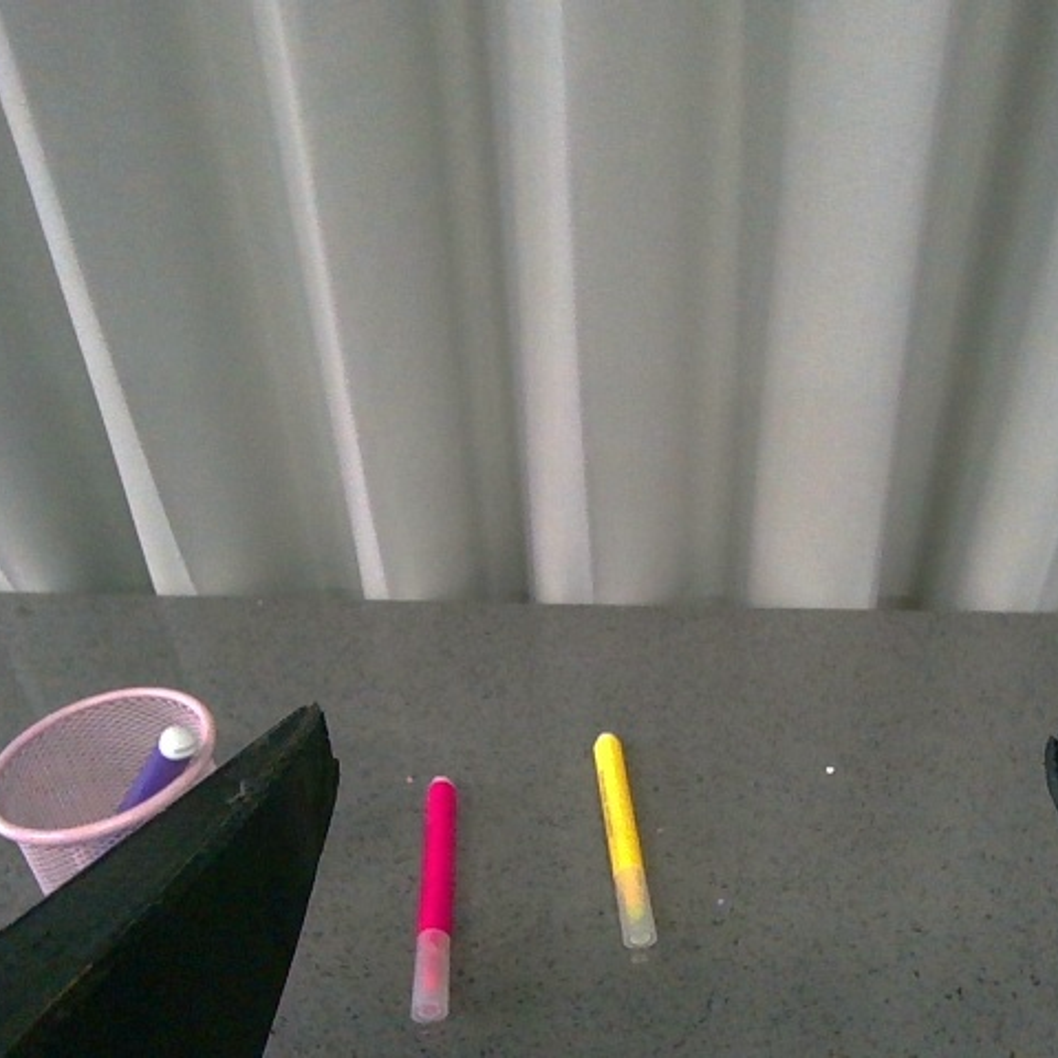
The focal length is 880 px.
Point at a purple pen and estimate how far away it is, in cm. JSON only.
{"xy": [177, 743], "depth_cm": 37.0}
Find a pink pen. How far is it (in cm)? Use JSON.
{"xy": [437, 871], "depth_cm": 42.5}
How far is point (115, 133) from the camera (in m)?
0.509
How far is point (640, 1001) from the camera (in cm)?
37.8
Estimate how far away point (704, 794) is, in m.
0.483
